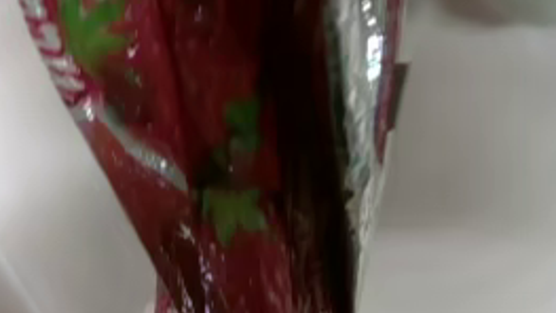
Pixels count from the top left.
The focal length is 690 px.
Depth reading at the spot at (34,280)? 13.1cm.
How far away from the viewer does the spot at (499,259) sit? 12.3cm.
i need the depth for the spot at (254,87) 8.7cm.
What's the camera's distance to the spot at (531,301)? 12.4cm.
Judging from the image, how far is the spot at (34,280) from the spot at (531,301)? 9.3cm.
